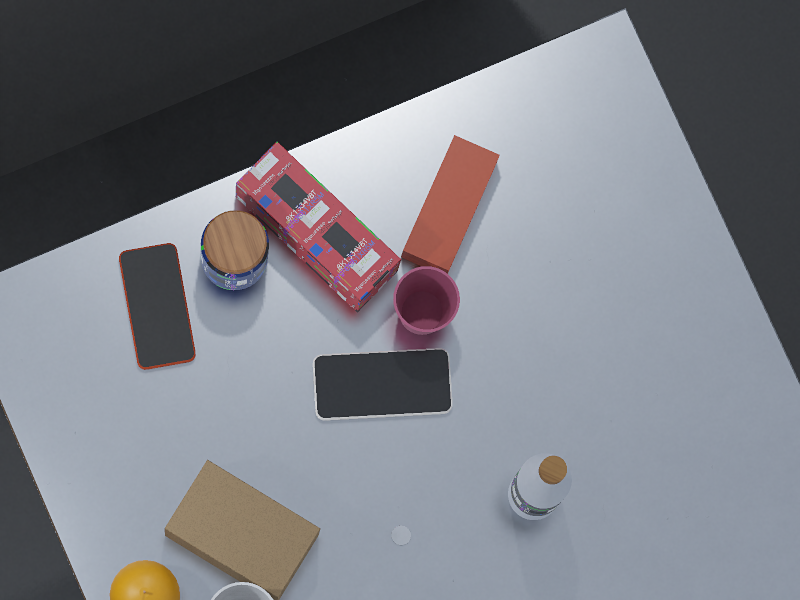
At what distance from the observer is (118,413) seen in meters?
4.018

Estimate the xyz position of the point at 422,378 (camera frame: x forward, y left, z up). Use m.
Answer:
(4.037, -0.026, -0.092)

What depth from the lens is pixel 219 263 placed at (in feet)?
12.957

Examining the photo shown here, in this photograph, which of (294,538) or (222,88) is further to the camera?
(222,88)

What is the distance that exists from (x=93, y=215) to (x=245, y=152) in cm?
23.1

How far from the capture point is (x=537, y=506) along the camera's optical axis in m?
3.900

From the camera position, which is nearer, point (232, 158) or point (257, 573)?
point (257, 573)

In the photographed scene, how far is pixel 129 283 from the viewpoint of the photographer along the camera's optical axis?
4.037m

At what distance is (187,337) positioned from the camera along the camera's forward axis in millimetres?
4030

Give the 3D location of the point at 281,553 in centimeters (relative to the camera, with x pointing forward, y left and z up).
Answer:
(392.1, 13.4, -28.7)

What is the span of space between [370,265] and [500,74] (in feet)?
0.999

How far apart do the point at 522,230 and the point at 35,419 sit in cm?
61.3

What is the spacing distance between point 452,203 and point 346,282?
0.166 m

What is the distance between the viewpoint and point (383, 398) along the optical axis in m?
4.031

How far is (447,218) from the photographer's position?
13.250 feet

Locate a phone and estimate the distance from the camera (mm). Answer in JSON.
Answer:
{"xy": [157, 306], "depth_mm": 4035}

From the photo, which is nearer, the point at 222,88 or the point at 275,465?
the point at 275,465

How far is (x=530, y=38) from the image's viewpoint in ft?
16.146
